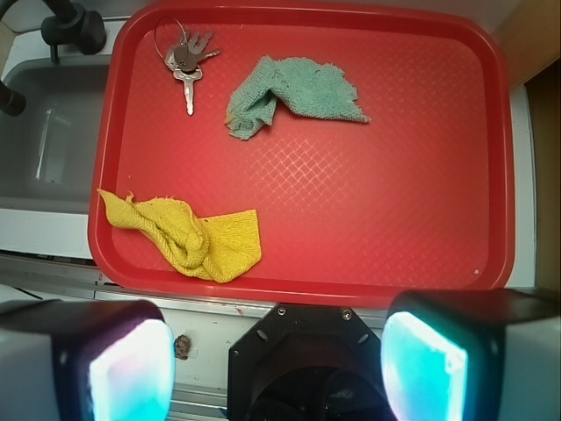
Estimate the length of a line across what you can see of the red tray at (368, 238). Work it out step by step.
Physical size ≈ 42.6 cm
Opposite edges: (100, 138), (512, 166)
Apparent size = √((512 − 100)² + (166 − 138)²) = 413 px
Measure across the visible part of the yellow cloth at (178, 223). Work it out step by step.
Physical size ≈ 6.5 cm
Opposite edges: (173, 267), (182, 200)
Apparent size = √((182 − 173)² + (267 − 200)²) = 68 px
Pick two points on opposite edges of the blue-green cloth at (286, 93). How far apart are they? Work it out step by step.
Physical size ≈ 12.9 cm
Opposite edges: (230, 101), (351, 84)
Apparent size = √((351 − 230)² + (101 − 84)²) = 122 px
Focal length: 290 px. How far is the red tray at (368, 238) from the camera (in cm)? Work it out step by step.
Distance = focal length × physical size ÷ apparent size = 290 × 42.6 ÷ 413 = 29.9 cm
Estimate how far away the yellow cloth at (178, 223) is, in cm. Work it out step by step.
Distance = focal length × physical size ÷ apparent size = 290 × 6.5 ÷ 68 = 27.7 cm
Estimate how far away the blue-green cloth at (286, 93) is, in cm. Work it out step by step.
Distance = focal length × physical size ÷ apparent size = 290 × 12.9 ÷ 122 = 30.7 cm
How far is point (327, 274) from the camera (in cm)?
28.7
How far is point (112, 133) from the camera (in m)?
0.297
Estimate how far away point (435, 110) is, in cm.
29.8
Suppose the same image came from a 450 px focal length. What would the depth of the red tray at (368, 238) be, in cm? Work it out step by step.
Distance = focal length × physical size ÷ apparent size = 450 × 42.6 ÷ 413 = 46.4 cm
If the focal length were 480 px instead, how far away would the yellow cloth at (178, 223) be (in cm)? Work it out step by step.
Distance = focal length × physical size ÷ apparent size = 480 × 6.5 ÷ 68 = 45.9 cm
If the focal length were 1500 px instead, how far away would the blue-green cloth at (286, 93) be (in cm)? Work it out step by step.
Distance = focal length × physical size ÷ apparent size = 1500 × 12.9 ÷ 122 = 158.6 cm
